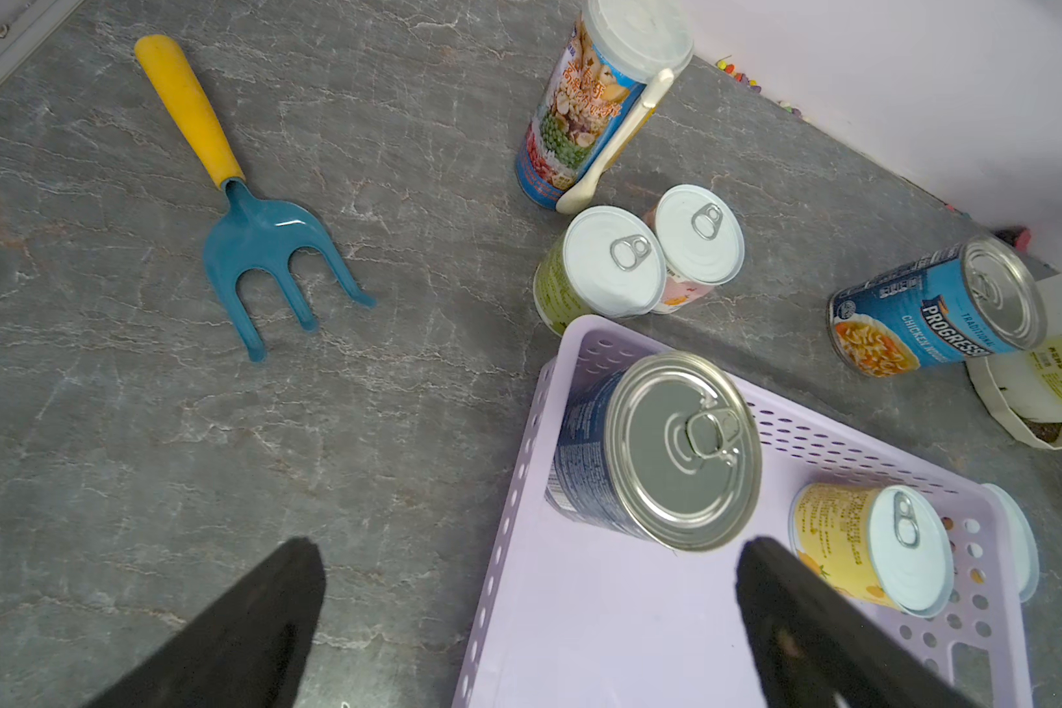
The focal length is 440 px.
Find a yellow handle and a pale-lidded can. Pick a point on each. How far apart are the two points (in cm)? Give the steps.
Yellow handle: at (160, 54), depth ≈ 27.5 cm
Pale-lidded can: at (657, 446), depth ≈ 20.0 cm
Offset in the image plane ≈ 35.7 cm
Depth offset = 27.5 - 20.0 = 7.5 cm
Distance = sqrt(offset in the image plane^2 + depth offset^2) = sqrt(35.7^2 + 7.5^2) = 36.5 cm
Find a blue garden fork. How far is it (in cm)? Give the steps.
Location: (264, 230)
Opposite edges: (157, 35), (313, 330)
Span in the image = sqrt((313 - 157)^2 + (330 - 35)^2) = 334 px
Real span ≈ 20.4 cm
Distance = focal length * real span / span in the image = 440 * 20.4 / 334 = 26.9 cm
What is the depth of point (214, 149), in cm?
27.4
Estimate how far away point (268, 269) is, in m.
0.274
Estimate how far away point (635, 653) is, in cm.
28.0
